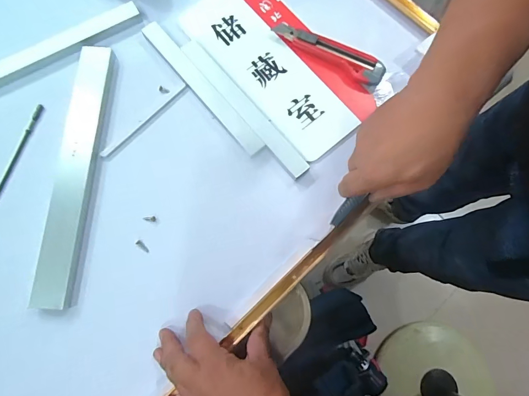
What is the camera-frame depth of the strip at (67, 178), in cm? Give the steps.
Edges: (101, 47), (48, 309)
Physical size parallel to the image plane ≈ 34.5 cm
Size in the image = √((101 - 48)² + (309 - 47)²) = 267 px
Focal length ≈ 330 px
Depth = focal length × physical size / size in the image = 330 × 34.5 / 267 = 42.6 cm
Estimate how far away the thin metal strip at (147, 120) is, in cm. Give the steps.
Edges: (101, 158), (186, 85)
Physical size parallel to the image plane ≈ 15.0 cm
Size in the image = √((186 - 101)² + (158 - 85)²) = 112 px
Depth = focal length × physical size / size in the image = 330 × 15.0 / 112 = 44.2 cm
